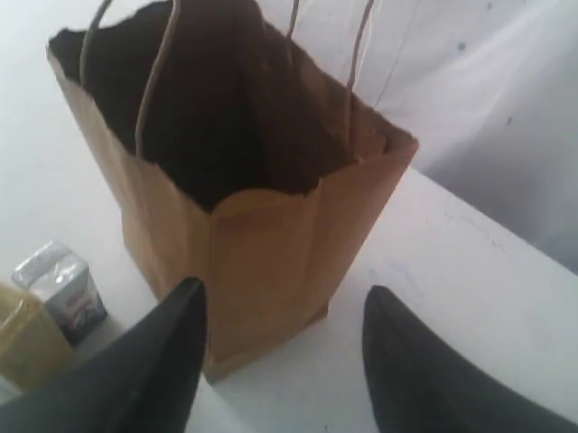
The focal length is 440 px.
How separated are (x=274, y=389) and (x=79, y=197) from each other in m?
0.31

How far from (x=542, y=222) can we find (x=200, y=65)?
0.55 meters

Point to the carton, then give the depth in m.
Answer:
(63, 284), 0.355 m

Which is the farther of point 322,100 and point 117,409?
point 322,100

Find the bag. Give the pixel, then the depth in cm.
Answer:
(272, 226), 25.6 cm

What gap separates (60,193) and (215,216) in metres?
0.38

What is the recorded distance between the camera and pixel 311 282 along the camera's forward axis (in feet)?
1.17

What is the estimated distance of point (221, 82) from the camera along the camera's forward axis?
0.43 meters

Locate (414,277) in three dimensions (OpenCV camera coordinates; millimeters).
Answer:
(145, 94, 514)

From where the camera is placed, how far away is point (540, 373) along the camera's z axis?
0.46m

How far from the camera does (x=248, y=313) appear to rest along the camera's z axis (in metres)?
0.33

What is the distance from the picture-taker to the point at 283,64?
1.221ft

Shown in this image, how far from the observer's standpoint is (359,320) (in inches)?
18.59

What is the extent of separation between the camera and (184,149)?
0.46 metres

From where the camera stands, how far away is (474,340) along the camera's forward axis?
18.71 inches

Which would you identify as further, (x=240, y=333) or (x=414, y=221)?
(x=414, y=221)

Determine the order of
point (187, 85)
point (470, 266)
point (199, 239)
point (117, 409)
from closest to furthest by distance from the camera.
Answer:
point (117, 409) → point (199, 239) → point (187, 85) → point (470, 266)

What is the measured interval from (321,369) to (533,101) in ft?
1.42

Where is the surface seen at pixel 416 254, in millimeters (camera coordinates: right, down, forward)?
(154, 70, 535)
